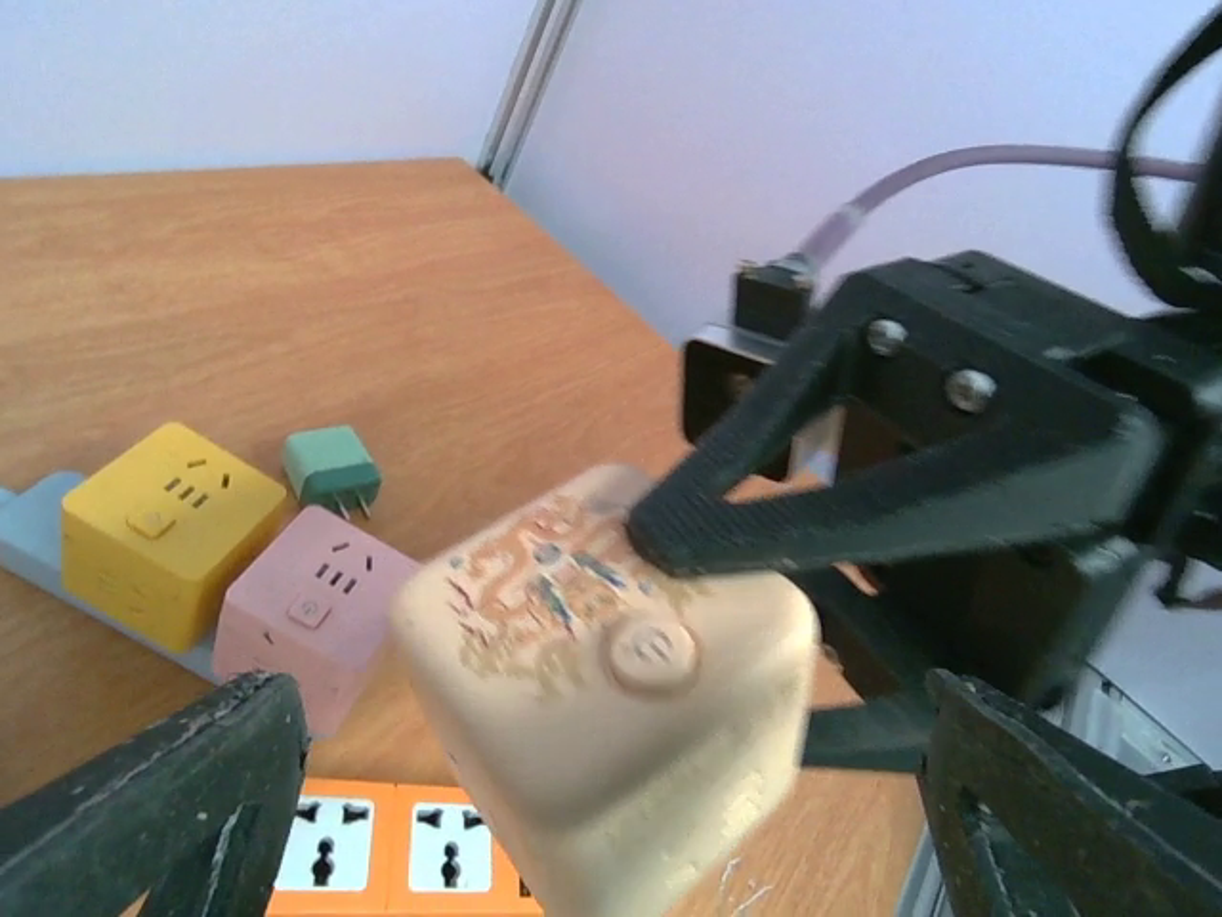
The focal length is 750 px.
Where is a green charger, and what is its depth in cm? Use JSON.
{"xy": [333, 472], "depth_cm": 41.0}
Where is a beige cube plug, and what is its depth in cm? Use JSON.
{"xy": [613, 702], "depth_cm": 10.8}
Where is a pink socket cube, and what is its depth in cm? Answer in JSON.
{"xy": [308, 610], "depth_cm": 28.2}
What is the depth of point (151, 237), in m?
0.511
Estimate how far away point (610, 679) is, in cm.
11.0
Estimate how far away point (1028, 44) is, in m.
0.540
